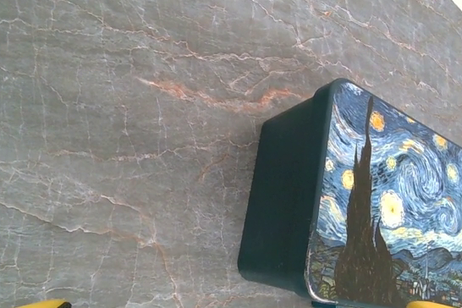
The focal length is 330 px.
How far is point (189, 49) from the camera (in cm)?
23.2
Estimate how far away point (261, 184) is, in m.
0.23
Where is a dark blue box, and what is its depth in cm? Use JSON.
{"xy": [390, 202], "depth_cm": 20.4}
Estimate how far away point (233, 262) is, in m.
0.23
